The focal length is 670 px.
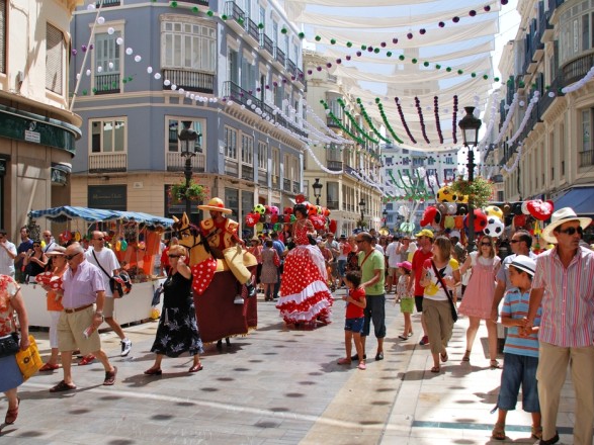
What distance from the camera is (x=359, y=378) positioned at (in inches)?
310

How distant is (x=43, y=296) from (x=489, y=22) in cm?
975

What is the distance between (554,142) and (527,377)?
25588 mm

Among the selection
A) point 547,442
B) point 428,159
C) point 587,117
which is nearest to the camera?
point 547,442

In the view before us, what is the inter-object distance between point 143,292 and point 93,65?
1975cm

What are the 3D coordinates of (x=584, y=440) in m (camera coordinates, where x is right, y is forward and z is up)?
(2.02, 4.82, -1.54)

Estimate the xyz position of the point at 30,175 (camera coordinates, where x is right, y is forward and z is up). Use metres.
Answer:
(-6.38, 15.79, 1.13)

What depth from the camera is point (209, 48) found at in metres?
28.9

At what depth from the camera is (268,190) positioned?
36936 mm

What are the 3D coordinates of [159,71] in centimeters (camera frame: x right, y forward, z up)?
(-582, 2809, 640)

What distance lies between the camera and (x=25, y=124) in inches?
598

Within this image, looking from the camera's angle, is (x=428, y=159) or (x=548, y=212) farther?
(x=428, y=159)

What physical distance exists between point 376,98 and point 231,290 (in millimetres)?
9244

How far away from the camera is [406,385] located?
7.42 m

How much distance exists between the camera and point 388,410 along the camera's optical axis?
652 cm

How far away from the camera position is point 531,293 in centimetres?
522

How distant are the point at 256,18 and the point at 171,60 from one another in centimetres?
706

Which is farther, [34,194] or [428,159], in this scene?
[428,159]

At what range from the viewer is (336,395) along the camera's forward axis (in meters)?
7.03

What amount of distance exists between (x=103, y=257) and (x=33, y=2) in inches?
376

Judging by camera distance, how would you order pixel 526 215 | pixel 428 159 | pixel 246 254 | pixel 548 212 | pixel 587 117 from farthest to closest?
1. pixel 428 159
2. pixel 587 117
3. pixel 526 215
4. pixel 548 212
5. pixel 246 254

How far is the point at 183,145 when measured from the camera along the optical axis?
14659 millimetres

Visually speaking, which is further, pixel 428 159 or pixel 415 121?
pixel 428 159
